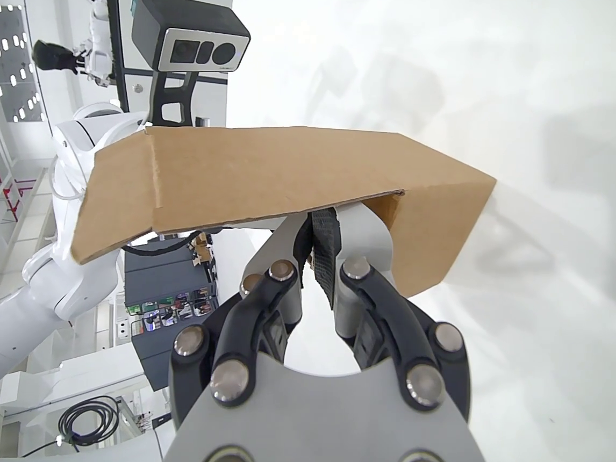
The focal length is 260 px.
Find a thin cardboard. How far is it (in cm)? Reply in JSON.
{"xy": [163, 179], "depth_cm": 8.1}
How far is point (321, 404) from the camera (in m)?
0.055
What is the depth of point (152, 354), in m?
3.946
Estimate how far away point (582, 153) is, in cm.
10.7
